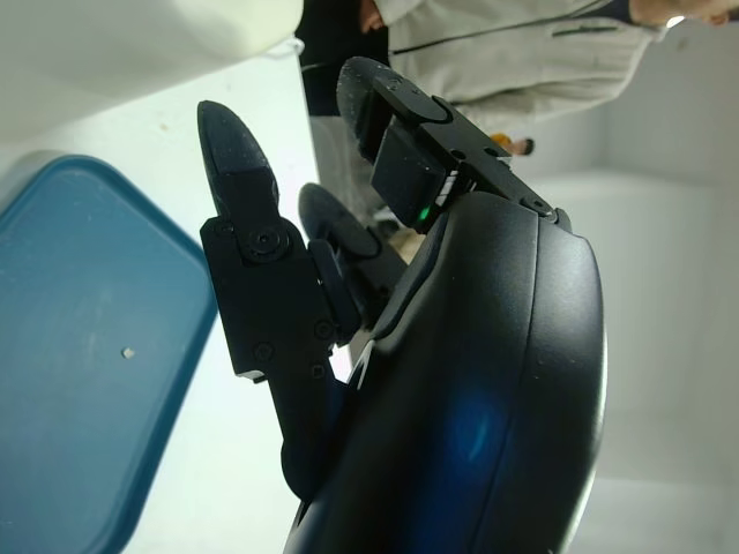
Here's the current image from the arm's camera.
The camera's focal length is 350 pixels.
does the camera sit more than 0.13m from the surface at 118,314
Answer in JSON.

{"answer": true}

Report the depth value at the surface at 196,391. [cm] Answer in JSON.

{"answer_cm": 31.6}

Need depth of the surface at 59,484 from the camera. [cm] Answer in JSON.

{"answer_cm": 20.1}

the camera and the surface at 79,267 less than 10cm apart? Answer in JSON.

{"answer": false}

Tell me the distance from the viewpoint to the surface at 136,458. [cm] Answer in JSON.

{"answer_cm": 25.2}

